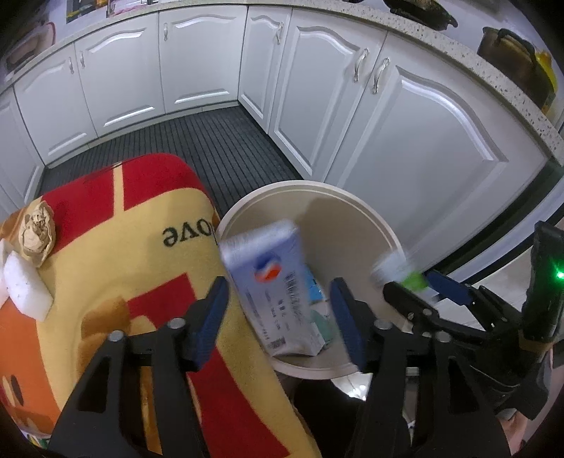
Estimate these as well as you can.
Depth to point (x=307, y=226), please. Looks like 37.9 cm.
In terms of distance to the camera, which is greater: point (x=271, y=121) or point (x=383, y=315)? Point (x=271, y=121) is deeper.
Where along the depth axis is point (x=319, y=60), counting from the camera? Roughly 53.3 cm from the viewpoint.
